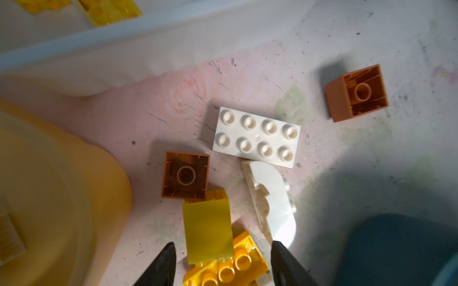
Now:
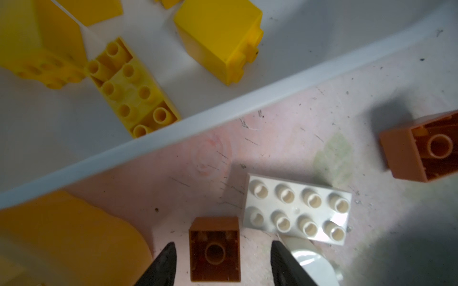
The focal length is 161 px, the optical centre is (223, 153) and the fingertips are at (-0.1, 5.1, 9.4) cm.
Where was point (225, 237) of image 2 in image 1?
[196, 161]
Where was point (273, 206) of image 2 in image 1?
[239, 133]
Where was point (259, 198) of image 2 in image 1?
[227, 124]
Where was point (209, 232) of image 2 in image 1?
[183, 155]
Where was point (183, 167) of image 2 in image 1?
[161, 104]
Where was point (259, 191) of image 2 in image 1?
[228, 119]
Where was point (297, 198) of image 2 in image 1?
[258, 127]
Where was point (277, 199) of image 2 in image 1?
[242, 126]
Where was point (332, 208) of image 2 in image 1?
[285, 135]
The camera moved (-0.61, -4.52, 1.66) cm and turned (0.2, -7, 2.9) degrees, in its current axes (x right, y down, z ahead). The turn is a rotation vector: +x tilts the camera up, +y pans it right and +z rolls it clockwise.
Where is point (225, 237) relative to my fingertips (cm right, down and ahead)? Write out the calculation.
Match in image 1: (196, 161)
Lens distortion: small
With the camera's turn undone = (196, 161) rotated by (-0.2, 7, -2.9) degrees = (216, 162)
Disparity in y = 162 − 237 = -75 px
Pixels from centre = 162 − 153 = 9 px
Depth = (focal length × move down − pixels from centre × move ahead) ÷ disparity = (161 × (-4.52) − 9 × 1.66) ÷ (-75) = (-727.72 − 14.94) ÷ (-75) = -742.66 ÷ (-75) = 9.9 cm
Right of the camera ≈ 0.1 cm
Down from the camera ≈ 4.8 cm
From the fingertips = (right, down, depth) − fingertips = (0.1, 4.8, 9.9) − (-0.1, 5.1, 9.4) = (0.2, -0.3, 0.5) cm
Would the fingertips close on that exact spot? maybe
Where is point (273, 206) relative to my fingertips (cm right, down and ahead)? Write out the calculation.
Match in image 1: (239, 133)
Lens distortion: small
With the camera's turn undone = (239, 133) rotated by (-0.2, 7, -2.9) degrees = (258, 132)
Disparity in y = 132 − 206 = -74 px
Pixels from centre = 132 − 153 = -21 px
Depth = (focal length × move down − pixels from centre × move ahead) ÷ disparity = (161 × (-4.52) − (-21) × 1.66) ÷ (-74) = (-727.72 − (-34.86)) ÷ (-74) = -692.86 ÷ (-74) = 9.4 cm
Right of the camera ≈ 2.9 cm
Down from the camera ≈ 2.9 cm
From the fingertips = (right, down, depth) − fingertips = (2.9, 2.9, 9.4) − (-0.1, 5.1, 9.4) = (3.0, -2.2, 0.0) cm
Would the fingertips close on that exact spot? no
